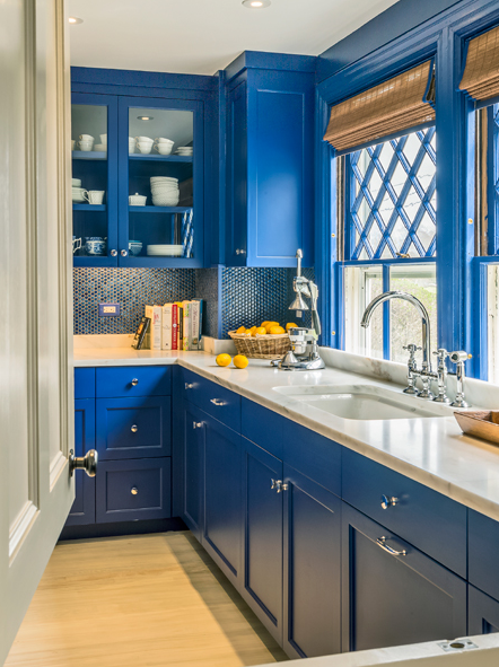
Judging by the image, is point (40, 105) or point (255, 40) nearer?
point (40, 105)

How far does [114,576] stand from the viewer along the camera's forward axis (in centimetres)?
358

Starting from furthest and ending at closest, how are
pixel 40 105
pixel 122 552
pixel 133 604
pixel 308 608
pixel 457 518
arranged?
pixel 122 552 > pixel 133 604 > pixel 308 608 > pixel 457 518 > pixel 40 105

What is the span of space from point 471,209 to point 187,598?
78.6 inches

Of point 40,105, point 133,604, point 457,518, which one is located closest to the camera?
point 40,105

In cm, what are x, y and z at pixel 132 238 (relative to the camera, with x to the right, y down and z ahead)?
(-70, -57, 455)

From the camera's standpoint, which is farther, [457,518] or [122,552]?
[122,552]

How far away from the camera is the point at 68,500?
1347 millimetres

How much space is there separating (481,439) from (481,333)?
81 centimetres

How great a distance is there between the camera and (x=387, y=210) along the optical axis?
3.52 m

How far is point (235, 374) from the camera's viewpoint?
355cm

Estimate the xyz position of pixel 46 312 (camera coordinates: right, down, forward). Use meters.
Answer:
(-0.30, -0.03, 1.13)

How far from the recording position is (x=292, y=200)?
411 cm

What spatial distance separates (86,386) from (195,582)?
120 centimetres

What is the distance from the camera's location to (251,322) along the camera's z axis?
453 cm

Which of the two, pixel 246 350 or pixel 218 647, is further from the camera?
pixel 246 350

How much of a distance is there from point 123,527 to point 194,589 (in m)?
0.95

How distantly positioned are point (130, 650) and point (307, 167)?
2554 mm

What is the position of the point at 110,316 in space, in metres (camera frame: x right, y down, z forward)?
(-0.87, -0.11, 4.77)

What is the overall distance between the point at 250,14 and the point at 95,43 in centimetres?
92

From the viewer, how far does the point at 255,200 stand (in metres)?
4.05

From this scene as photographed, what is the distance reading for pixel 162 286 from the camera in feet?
16.0

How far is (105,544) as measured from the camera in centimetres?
406
